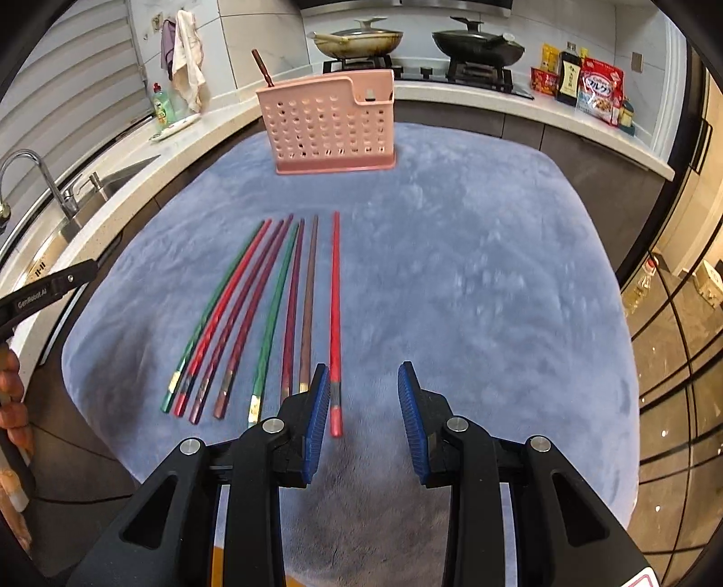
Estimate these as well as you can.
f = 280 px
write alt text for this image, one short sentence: A gripper reaches over a kitchen table with a row of coloured chopsticks and a holder behind them.
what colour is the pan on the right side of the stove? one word Black
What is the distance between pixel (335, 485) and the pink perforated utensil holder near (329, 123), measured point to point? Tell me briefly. Around 39.6cm, point to point.
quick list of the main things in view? chopsticks, perforated holder, pans, stove, sink, faucet, bottles, gripper
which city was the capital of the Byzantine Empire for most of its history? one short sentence Constantinople was the Byzantine capital for most of the empire's history.
